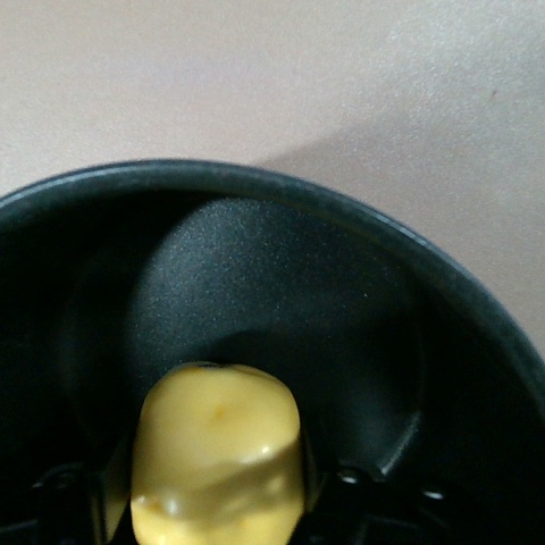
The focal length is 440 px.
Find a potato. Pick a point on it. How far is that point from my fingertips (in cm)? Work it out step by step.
Where the fingertips would meet: pixel (219, 434), depth ≈ 16.4 cm
Potato: pixel (215, 455), depth ≈ 12.9 cm
Forward = object depth − fingertip depth = 12.9 − 16.4 = -3.5 cm
Right of the fingertips ≈ 0.1 cm
Down from the fingertips ≈ -0.6 cm
Total distance = √(forward² + right² + down²) = √((-3.5)² + 0.1² + (-0.6)²) = 3.6 cm
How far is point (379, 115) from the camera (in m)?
0.15
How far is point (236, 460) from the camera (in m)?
0.13
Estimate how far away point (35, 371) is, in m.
0.17
